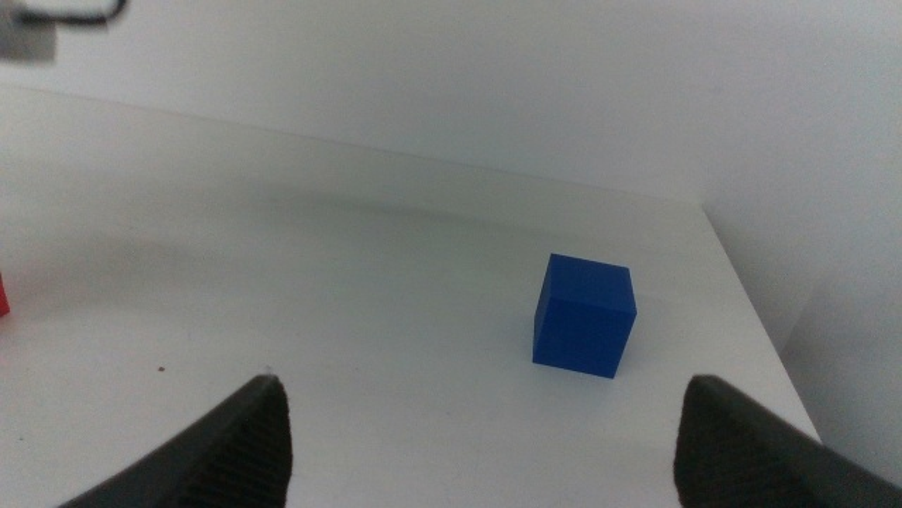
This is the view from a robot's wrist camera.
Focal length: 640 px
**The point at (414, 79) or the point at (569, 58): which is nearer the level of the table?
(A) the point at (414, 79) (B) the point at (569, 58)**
A

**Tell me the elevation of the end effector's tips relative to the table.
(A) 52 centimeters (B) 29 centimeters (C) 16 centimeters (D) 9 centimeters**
C

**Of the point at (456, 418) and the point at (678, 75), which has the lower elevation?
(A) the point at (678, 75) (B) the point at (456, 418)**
B

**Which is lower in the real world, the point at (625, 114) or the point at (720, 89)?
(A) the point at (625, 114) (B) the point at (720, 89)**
A

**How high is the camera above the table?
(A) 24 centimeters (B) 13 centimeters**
A

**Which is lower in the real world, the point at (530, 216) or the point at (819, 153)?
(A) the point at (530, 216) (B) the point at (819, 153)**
A

